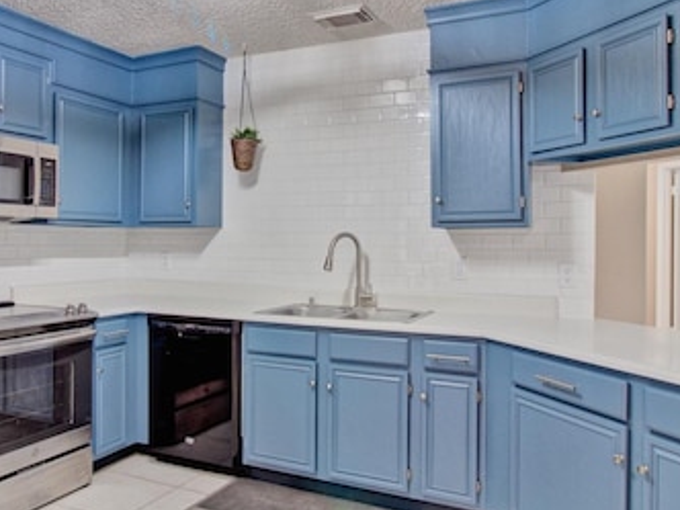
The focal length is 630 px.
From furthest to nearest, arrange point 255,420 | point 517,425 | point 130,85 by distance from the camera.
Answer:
point 130,85, point 255,420, point 517,425

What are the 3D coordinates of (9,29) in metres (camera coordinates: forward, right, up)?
(3.04, -1.71, 1.16)

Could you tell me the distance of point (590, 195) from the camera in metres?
3.26

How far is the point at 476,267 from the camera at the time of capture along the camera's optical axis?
11.5ft

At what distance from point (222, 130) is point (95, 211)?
100 centimetres

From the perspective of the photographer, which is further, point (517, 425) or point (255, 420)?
point (255, 420)

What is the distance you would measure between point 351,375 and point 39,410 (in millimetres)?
1495

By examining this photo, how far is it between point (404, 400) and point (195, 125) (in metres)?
2.09

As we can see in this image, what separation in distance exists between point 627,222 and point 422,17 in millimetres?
1524

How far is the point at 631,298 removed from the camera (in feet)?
11.1

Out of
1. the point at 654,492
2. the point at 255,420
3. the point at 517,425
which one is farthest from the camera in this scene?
the point at 255,420

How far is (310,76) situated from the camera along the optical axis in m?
3.86

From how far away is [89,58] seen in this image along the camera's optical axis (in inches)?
142

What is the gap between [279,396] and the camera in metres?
3.17

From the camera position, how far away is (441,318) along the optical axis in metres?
3.22

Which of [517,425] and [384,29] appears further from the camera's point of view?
[384,29]

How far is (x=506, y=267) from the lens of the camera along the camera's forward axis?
343cm

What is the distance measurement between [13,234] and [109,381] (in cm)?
103

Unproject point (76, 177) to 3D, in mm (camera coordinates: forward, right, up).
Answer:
(3498, -1543, 456)

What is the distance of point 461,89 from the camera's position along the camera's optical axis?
10.6 ft

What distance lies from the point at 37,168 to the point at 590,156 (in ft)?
8.78

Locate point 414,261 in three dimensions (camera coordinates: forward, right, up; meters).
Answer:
(3.60, 0.40, -0.04)

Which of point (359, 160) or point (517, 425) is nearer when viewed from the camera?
point (517, 425)
